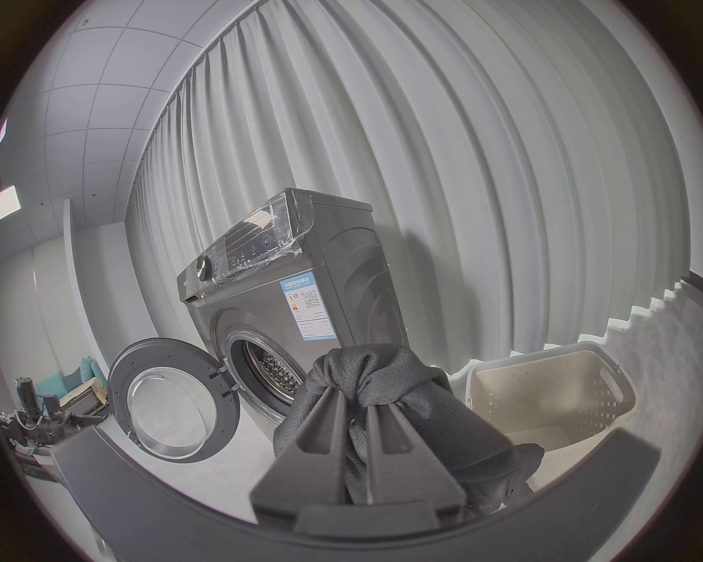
Find the depth of the spot at pixel x=486, y=267.
Options: 0.67 m | 0.44 m

0.67 m

What's the distance to the spot at pixel x=474, y=149 from the camera position?
Options: 0.24 m | 1.16 m | 0.53 m | 2.55 m

0.53 m

camera to the spot at pixel x=334, y=229 longer than camera to the spot at pixel x=446, y=256?
Options: Yes | No

No

Depth reading at the spot at pixel x=233, y=160?
Options: 0.32 m | 0.92 m | 0.54 m

0.92 m

Estimate, in the real 3D scene, the distance from the spot at pixel x=356, y=176 to the spot at pixel x=233, y=160.
Options: 1.55 m | 0.82 m | 5.46 m | 2.91 m

0.82 m

Say the depth of the spot at pixel x=356, y=176.
Options: 0.48 m | 0.71 m | 0.32 m | 0.22 m

0.71 m

